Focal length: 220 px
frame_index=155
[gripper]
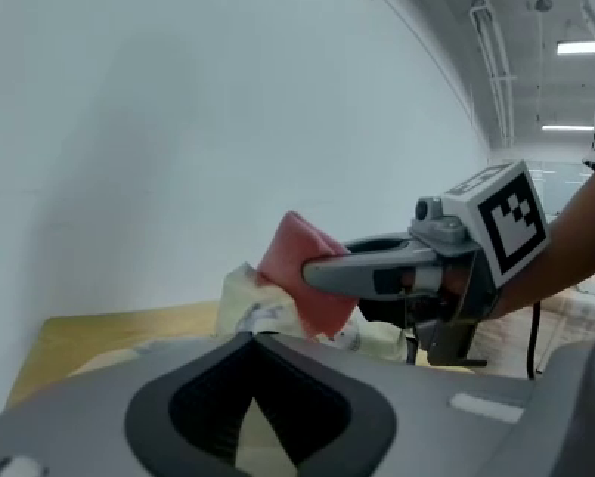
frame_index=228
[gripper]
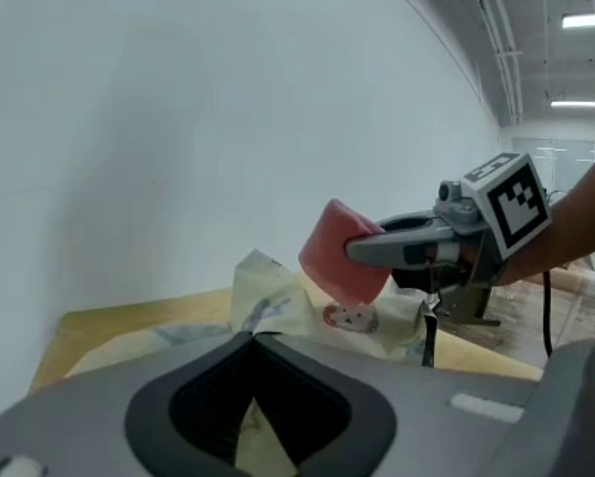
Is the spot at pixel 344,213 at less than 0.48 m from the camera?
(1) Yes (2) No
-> (1)
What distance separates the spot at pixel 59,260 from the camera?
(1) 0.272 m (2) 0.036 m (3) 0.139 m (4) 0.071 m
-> (1)
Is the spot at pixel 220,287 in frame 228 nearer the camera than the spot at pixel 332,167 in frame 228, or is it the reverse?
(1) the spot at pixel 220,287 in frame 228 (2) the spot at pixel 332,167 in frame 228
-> (1)
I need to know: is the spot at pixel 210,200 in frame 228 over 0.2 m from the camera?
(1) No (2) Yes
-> (2)
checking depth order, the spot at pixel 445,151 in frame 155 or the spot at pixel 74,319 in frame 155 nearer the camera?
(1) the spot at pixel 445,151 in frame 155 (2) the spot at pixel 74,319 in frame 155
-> (2)
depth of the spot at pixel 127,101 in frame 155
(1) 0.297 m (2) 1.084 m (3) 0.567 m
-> (1)
